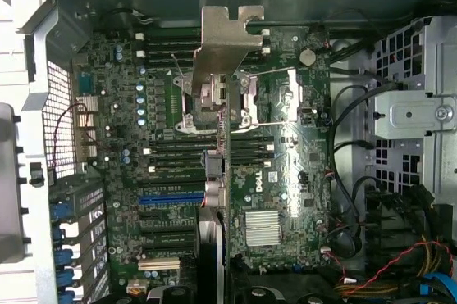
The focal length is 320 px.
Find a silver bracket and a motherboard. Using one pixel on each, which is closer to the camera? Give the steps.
Silver bracket: pixel (407, 114), depth ≈ 32.3 cm
Motherboard: pixel (152, 161), depth ≈ 38.8 cm
Compare the depths: 32.3 < 38.8
Closer: silver bracket
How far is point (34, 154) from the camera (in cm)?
24.7
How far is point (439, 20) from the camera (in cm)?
31.8
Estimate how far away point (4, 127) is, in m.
0.404
